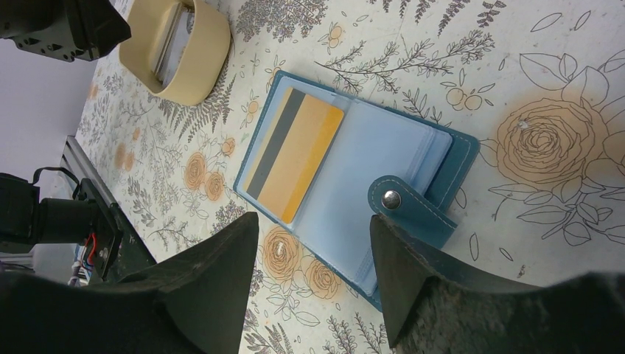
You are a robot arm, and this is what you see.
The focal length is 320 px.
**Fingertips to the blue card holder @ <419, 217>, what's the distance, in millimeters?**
50 mm

